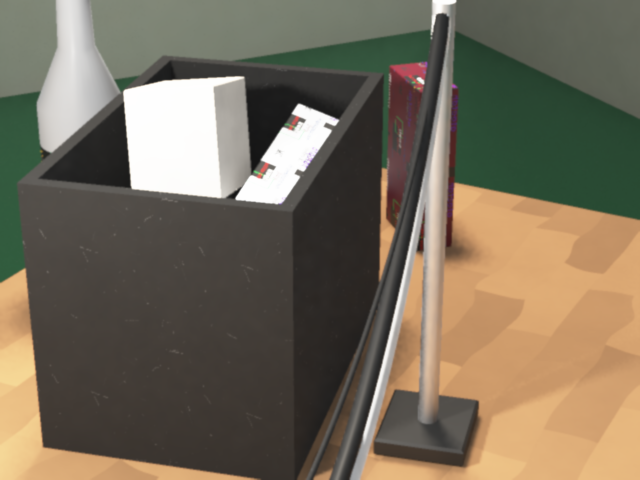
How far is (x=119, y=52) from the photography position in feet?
15.27

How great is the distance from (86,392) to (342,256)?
0.23m

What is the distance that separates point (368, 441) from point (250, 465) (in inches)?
9.31

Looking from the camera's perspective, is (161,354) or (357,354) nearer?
(357,354)

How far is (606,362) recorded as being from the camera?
120.7 cm

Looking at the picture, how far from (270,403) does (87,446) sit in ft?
0.52

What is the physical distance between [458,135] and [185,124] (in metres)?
3.22

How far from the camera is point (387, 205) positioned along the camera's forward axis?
1.46 meters

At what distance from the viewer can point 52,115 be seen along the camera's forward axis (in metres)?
1.22

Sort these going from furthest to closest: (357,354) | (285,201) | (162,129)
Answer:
(162,129), (285,201), (357,354)

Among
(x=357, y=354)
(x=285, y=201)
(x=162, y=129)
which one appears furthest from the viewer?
(x=162, y=129)

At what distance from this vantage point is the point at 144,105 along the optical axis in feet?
3.45

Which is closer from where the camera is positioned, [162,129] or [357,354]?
[357,354]

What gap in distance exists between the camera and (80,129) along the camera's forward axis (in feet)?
3.58

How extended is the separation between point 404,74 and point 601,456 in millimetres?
461

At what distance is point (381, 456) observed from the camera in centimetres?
107.8

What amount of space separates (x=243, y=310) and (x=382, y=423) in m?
0.17

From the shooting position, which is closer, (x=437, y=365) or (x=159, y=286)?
(x=159, y=286)

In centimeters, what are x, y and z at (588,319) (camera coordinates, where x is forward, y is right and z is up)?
(127.6, 24.2, -7.2)

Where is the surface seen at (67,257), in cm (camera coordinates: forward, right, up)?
(101.0, -18.0, -1.2)

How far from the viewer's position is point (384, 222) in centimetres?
146.6

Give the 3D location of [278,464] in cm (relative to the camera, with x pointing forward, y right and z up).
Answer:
(104.0, -3.0, -16.5)

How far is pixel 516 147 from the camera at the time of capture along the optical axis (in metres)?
4.13
